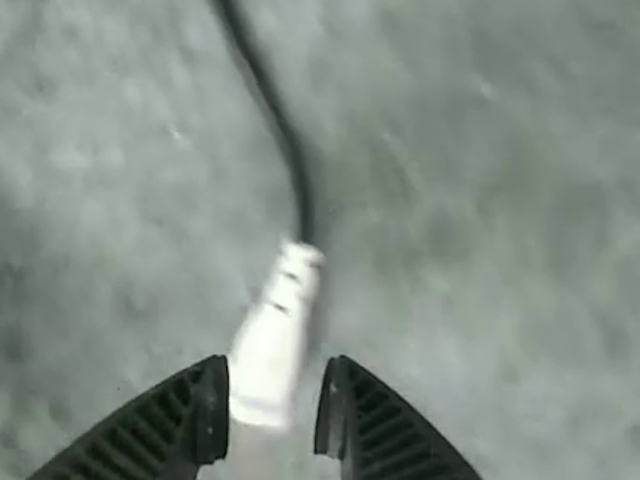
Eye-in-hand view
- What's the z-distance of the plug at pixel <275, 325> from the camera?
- About 14.5 cm.
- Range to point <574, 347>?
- About 15.4 cm.
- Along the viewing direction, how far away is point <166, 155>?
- About 14.0 cm.
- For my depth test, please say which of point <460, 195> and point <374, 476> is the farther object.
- Point <460, 195>.
